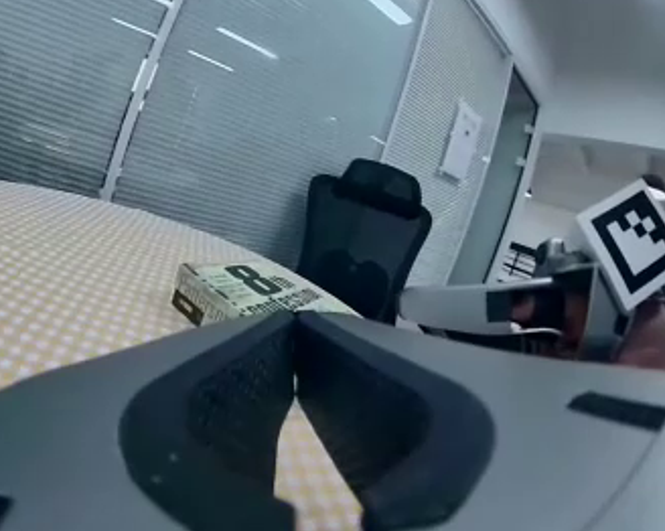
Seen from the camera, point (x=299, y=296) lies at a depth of 0.467 metres.
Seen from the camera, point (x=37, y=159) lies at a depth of 0.615 metres.
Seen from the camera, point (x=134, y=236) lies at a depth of 0.552 metres.
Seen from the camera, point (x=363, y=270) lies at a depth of 1.218 metres.
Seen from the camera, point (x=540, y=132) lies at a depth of 2.534 metres.
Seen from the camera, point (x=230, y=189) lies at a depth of 1.035 metres.
